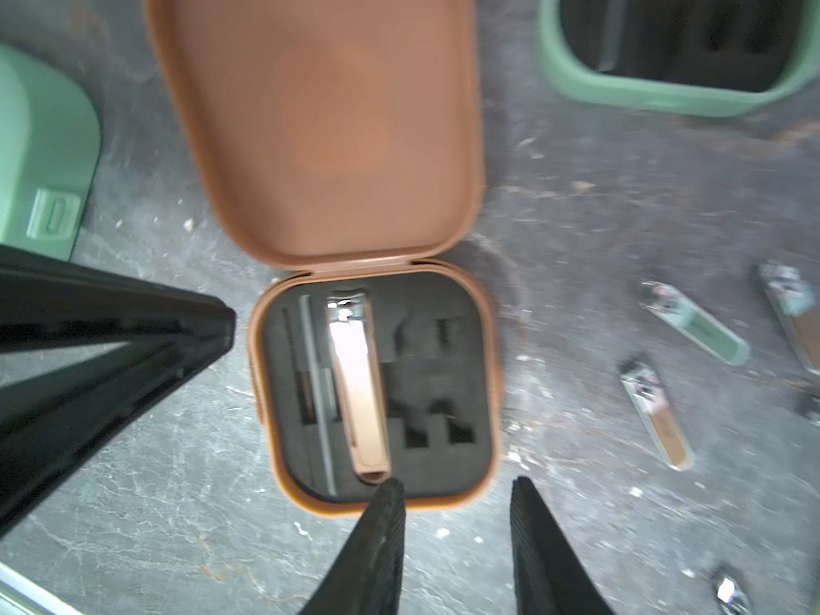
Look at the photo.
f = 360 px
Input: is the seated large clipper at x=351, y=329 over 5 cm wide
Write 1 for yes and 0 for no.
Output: 0
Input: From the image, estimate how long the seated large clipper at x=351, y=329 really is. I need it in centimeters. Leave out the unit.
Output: 9.0
